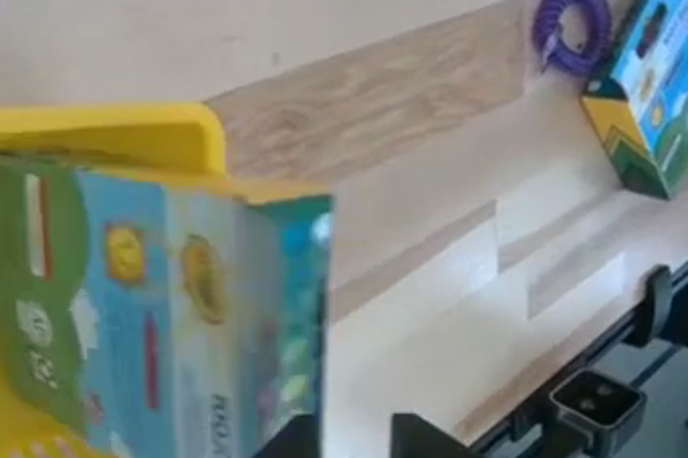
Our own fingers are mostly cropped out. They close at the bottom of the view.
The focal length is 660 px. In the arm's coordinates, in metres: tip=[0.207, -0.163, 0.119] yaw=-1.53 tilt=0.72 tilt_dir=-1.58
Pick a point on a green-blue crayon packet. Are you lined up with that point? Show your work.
Green-blue crayon packet: at (164, 329)
Spot straight below the gripper: (59, 272)
Offset right in the image ≈ -0.012 m (measured parallel to the ground, though from here the point appears right of the landing spot)
Offset up in the image ≈ 0.009 m (measured parallel to the ground, though from here the point appears below the landing spot)
Image right, in the arm's axes = (cos(yaw), sin(yaw)) = (cos(-1.53), sin(-1.53)) = (0.041, -0.999)
Image up, in the arm's axes = (-sin(yaw), cos(yaw)) = (0.999, 0.041)
Move = offset right × image right + offset up × image up = -0.012 × (0.041, -0.999) + 0.009 × (0.999, 0.041) = (0.008, 0.012) m
Target = tip + move = (0.207, -0.163) + (0.008, 0.012) = (0.215, -0.151) m
Length of the move = √(0.008² + 0.012²) = 0.014 m
Lined up (within 0.02 m)? 0.014 < 0.02, so yes
